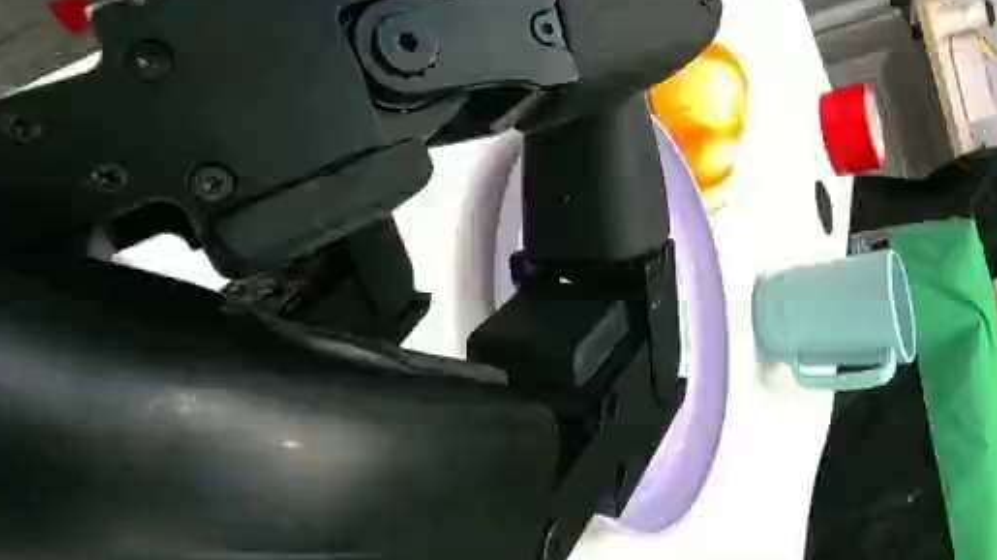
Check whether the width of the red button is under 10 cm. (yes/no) yes
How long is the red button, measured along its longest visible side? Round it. About 9 cm, I think.
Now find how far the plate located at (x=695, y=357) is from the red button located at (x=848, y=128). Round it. I'd say 46 cm.
